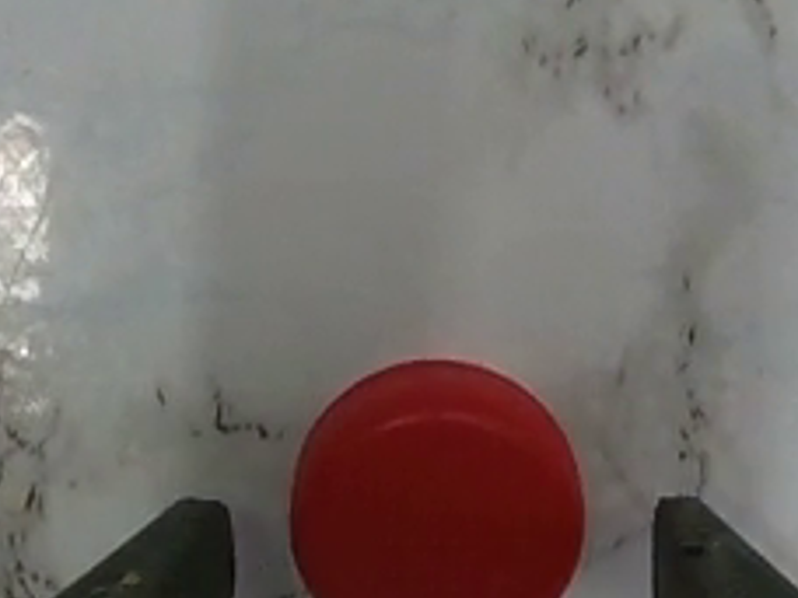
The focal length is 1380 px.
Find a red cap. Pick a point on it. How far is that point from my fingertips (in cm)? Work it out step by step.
Where the fingertips would meet: pixel (436, 535), depth ≈ 14.9 cm
Red cap: pixel (439, 508), depth ≈ 14.4 cm
Forward = object depth - fingertip depth = 14.4 - 14.9 = -0.5 cm
Right of the fingertips ≈ 0.1 cm
Down from the fingertips ≈ -0.3 cm
Total distance = √(forward² + right² + down²) = √((-0.5)² + 0.1² + (-0.3)²) = 0.6 cm
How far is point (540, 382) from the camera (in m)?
0.153
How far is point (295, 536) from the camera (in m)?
0.146
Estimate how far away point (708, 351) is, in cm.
15.3
